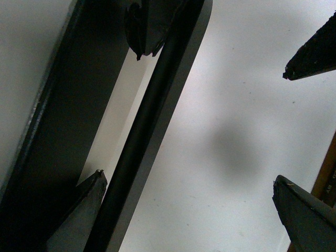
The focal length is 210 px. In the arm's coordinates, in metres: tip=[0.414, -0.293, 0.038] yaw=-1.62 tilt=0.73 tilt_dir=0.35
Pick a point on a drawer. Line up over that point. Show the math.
Drawer: pixel (163, 68)
Going straight down, the gripper lands at: (213, 166)
Error right in the image ≈ -0.003 m
Error up in the image ≈ 0.042 m
Image right, in the arm's axes = (cos(yaw), sin(yaw)) = (cos(-1.62), sin(-1.62)) = (-0.049, -0.999)
Image up, in the arm's axes = (-sin(yaw), cos(yaw)) = (0.999, -0.049)
Move = error right × image right + error up × image up = -0.003 × (-0.049, -0.999) + 0.042 × (0.999, -0.049) = (0.042, 0.001) m
Target = tip + move = (0.414, -0.293) + (0.042, 0.001) = (0.456, -0.292) m
Distance to move = √(0.042² + 0.001²) = 0.042 m
Lined up to begin with (within 0.02 m)? 0.042 ≥ 0.02, so no
